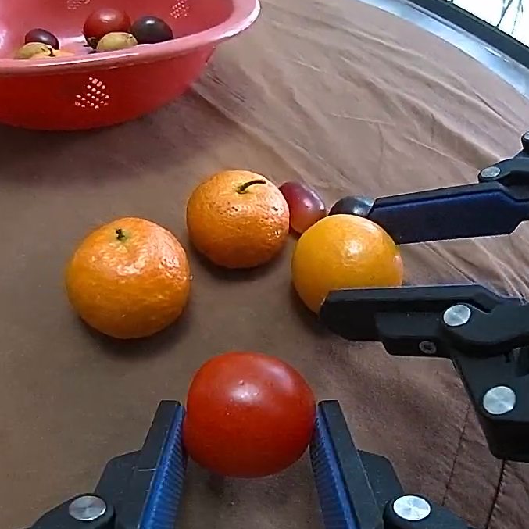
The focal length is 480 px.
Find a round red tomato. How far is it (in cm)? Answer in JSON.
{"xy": [251, 408], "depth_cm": 10.4}
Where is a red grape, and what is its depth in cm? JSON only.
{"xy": [303, 200], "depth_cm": 19.4}
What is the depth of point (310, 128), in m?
0.255
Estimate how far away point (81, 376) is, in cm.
14.8
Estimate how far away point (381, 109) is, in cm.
28.4
